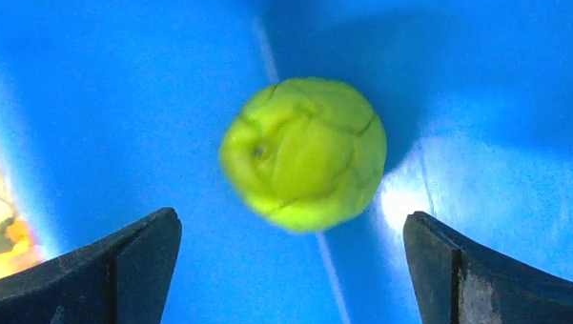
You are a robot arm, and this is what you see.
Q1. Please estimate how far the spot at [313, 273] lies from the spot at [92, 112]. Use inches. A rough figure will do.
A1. 5in

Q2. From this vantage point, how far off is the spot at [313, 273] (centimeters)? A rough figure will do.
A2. 22cm.

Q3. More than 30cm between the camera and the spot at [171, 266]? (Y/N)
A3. N

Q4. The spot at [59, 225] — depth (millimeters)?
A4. Close to 138mm.

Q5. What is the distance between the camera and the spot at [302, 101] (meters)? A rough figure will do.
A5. 0.16m.

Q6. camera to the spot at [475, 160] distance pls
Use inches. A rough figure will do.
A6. It's 7in away.

